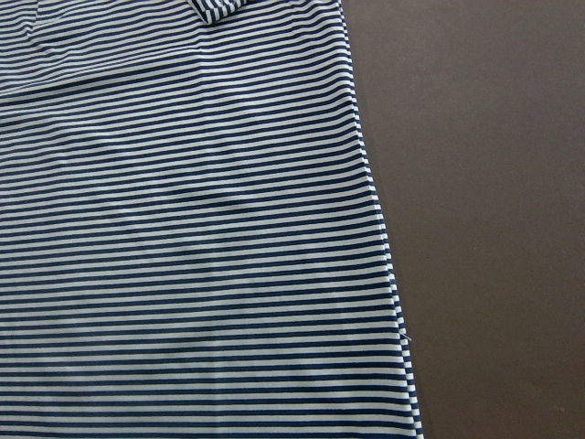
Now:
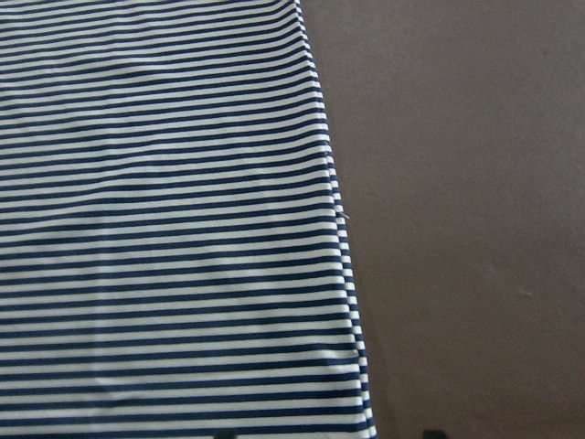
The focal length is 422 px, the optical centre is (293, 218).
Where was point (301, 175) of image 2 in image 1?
[370, 300]
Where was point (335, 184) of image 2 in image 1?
[399, 309]
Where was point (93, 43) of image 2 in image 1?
[190, 172]
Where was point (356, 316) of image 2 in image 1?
[419, 426]
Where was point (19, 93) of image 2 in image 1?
[135, 219]
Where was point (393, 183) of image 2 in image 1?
[447, 306]
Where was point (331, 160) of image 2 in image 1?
[394, 287]
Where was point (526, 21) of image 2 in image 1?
[569, 150]
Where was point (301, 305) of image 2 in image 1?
[374, 412]
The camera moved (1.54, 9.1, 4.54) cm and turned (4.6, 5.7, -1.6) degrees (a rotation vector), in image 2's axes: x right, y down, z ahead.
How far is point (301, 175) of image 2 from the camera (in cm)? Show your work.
Same point in image 1: (370, 300)
Lens distortion: small
Without the rotation = (370, 300) rotated by (-4.6, -5.7, 1.6) degrees = (325, 336)
Shift in y = 336 - 175 = 161 px
Pixels from centre = 336 - 218 = 118 px
Depth = (focal length * move down - pixels from centre * move ahead) / shift = (422 * 9.1 - 118 * 4.54) / 161 = (3840.2 - 535.72) / 161 = 3304.48 / 161 = 20.5 cm
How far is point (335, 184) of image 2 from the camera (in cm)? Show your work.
Same point in image 1: (399, 309)
Lens distortion: small
Without the rotation = (399, 309) rotated by (-4.6, -5.7, 1.6) degrees = (354, 345)
Shift in y = 345 - 184 = 161 px
Pixels from centre = 345 - 218 = 127 px
Depth = (focal length * move down - pixels from centre * move ahead) / shift = (422 * 9.1 - 127 * 4.54) / 161 = (3840.2 - 576.58) / 161 = 3263.62 / 161 = 20.3 cm
